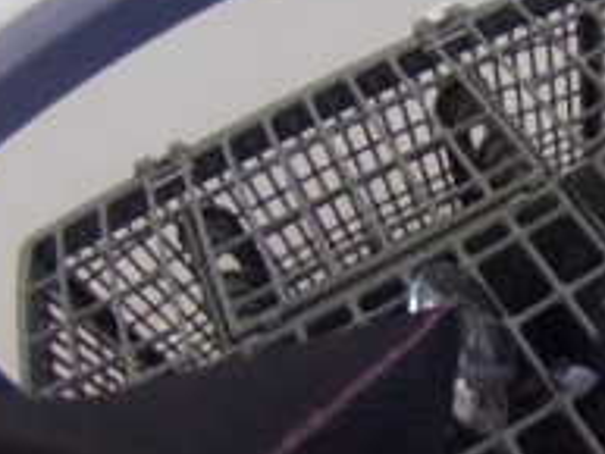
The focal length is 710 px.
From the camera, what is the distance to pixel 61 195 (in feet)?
1.386

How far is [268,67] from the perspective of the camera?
423mm

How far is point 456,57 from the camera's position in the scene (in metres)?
0.217

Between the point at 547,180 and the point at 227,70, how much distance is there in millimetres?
299

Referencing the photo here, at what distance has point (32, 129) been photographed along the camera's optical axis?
473mm

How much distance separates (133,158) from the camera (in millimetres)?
418

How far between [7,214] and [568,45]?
359 millimetres

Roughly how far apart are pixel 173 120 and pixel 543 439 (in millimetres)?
331

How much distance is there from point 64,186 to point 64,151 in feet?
0.099

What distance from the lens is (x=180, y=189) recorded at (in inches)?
8.58

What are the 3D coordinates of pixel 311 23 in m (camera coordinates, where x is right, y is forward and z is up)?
(0.003, 0.435, 0.126)

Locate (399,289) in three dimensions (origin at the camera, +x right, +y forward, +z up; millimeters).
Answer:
(23, 168, -15)

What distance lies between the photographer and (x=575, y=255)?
157mm

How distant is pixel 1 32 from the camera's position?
10.7 centimetres

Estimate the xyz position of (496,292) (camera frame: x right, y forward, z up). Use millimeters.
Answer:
(44, 160, -16)

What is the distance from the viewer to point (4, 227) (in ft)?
1.398

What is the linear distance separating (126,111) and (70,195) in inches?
2.66

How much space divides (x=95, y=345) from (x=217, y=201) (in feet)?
0.184
